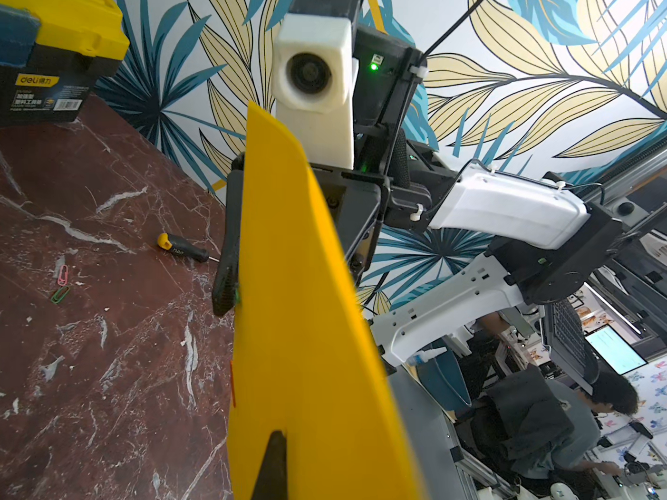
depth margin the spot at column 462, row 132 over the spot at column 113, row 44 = 11.3 in
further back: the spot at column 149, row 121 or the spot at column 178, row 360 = the spot at column 149, row 121
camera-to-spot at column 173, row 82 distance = 23.2 in
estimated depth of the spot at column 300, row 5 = 5.6 in
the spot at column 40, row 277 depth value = 11.6 in
